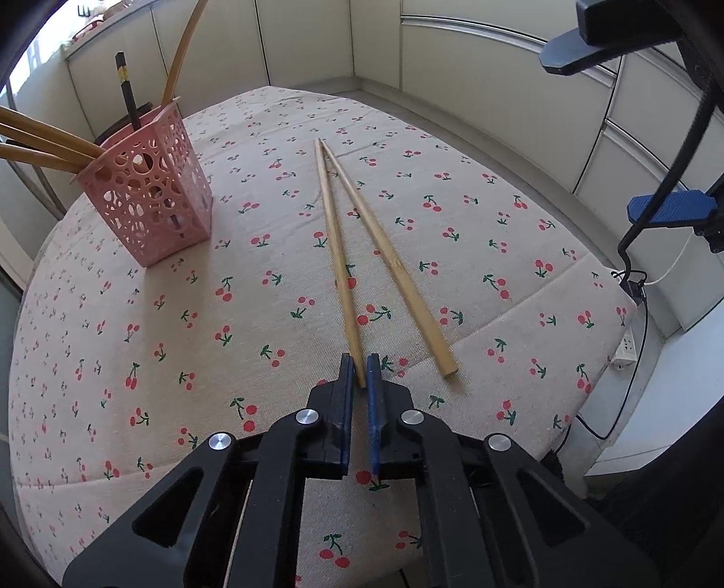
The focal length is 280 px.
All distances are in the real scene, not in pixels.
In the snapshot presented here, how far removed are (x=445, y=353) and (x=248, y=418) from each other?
0.101 metres

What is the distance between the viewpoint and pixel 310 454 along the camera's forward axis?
68mm

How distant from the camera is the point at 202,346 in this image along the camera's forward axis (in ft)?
0.456

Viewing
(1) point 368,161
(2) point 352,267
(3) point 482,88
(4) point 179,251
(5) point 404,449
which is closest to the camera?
(5) point 404,449

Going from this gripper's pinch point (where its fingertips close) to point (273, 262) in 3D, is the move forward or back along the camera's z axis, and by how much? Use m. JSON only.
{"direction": "forward", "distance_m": 0.038}

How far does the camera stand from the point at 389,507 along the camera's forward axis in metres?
0.093

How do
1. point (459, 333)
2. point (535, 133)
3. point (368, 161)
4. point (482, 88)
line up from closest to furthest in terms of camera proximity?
point (459, 333) < point (368, 161) < point (535, 133) < point (482, 88)

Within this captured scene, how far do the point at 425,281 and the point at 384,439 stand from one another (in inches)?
3.91

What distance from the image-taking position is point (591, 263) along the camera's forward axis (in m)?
0.158

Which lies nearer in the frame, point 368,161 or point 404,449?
point 404,449

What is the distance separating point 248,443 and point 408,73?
1108 millimetres

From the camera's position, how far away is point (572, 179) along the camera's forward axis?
0.470 metres

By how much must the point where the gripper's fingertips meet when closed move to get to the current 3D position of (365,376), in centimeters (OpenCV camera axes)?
(0.2, 0.3, -0.5)

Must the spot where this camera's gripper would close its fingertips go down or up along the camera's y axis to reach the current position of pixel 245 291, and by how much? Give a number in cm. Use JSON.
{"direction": "up", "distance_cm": 3.7}

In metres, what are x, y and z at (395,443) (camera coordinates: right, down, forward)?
(0.010, 0.043, 0.074)

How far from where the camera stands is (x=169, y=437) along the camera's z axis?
10.9 centimetres

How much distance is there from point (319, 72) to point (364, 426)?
138.9 cm

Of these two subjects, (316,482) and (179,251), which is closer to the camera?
(316,482)

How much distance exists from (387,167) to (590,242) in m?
0.631

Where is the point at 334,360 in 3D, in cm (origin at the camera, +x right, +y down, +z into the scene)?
(-1.3, 3.1, 13.3)

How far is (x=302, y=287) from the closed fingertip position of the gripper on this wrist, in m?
0.058

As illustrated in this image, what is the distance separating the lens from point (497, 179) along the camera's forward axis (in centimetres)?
21.0

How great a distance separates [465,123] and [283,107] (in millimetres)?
641

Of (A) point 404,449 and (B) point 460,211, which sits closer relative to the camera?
(A) point 404,449

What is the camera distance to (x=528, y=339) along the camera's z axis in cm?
13.2

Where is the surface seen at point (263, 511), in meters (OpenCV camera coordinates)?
(-0.021, 0.045, 0.043)

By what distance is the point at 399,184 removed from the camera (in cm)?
20.8
